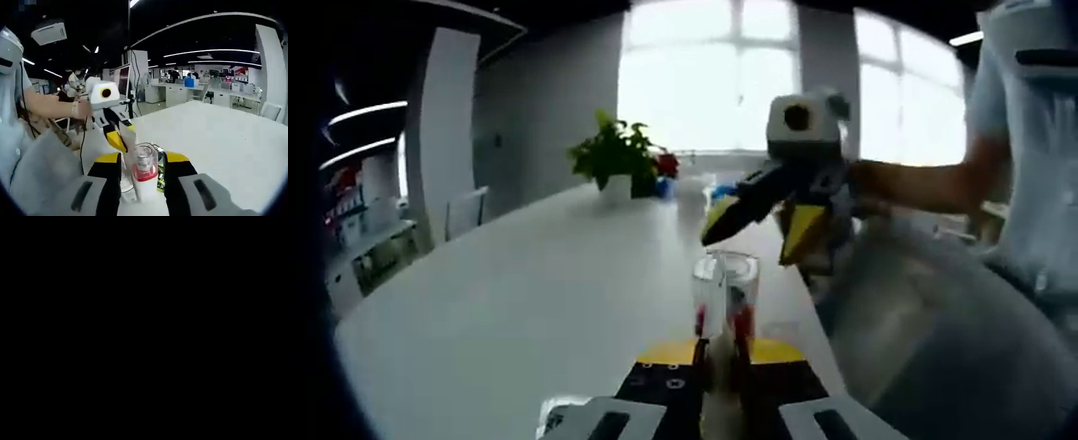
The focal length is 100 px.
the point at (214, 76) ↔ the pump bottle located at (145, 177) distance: 5.215 metres
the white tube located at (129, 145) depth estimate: 0.164 metres
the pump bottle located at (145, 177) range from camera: 0.130 metres
